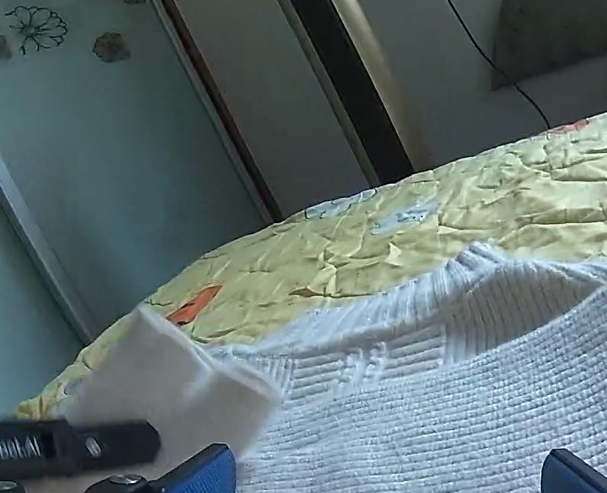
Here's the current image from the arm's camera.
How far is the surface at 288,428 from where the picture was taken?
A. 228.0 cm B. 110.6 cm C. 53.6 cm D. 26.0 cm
D.
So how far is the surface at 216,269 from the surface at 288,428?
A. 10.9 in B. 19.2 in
B.
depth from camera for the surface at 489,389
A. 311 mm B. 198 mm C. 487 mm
B.
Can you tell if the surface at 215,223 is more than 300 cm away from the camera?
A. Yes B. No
B.
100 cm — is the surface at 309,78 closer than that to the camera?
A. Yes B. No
B.
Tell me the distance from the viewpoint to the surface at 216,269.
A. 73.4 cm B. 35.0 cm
A.
